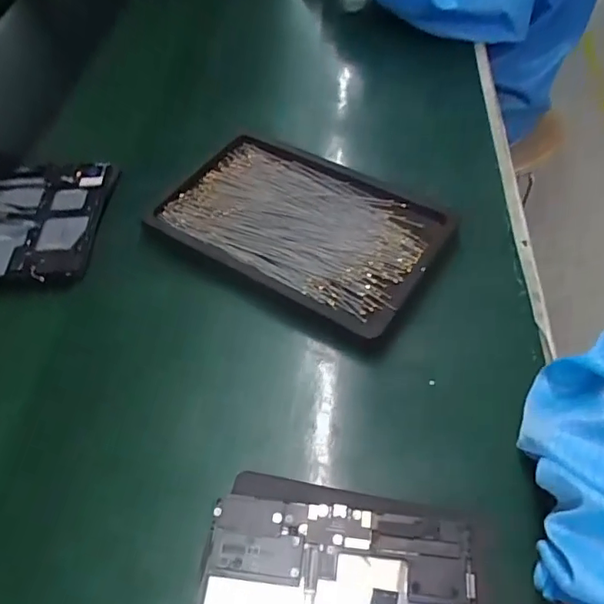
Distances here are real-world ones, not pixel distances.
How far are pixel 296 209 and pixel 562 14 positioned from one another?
55.8 centimetres

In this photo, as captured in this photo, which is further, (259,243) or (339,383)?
(259,243)

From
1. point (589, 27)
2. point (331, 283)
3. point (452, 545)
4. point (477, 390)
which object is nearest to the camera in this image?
point (452, 545)

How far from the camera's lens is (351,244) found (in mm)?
453

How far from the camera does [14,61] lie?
1255mm

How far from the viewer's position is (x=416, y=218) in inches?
18.58

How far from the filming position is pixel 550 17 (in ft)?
2.434

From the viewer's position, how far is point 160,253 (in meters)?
0.464

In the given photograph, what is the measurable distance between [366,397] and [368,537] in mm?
104

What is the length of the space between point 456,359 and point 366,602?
18.1 centimetres

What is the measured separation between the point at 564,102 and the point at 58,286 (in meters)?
0.890

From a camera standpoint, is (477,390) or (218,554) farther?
(477,390)

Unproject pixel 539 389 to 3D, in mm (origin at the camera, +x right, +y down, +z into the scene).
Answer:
(152, 56, 348)

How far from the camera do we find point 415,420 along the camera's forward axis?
0.379 m

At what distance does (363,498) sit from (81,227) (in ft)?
1.137

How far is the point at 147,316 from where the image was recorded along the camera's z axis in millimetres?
440

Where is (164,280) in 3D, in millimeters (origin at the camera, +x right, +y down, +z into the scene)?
(-113, -18, 445)

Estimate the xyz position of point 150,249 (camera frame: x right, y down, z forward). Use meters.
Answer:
(-0.131, -0.046, 0.469)

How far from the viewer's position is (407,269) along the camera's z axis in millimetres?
443

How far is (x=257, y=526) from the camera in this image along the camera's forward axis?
12.40 inches

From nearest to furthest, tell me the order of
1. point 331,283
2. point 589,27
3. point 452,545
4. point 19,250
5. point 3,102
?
1. point 452,545
2. point 331,283
3. point 19,250
4. point 589,27
5. point 3,102

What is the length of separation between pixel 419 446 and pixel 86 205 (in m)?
0.376
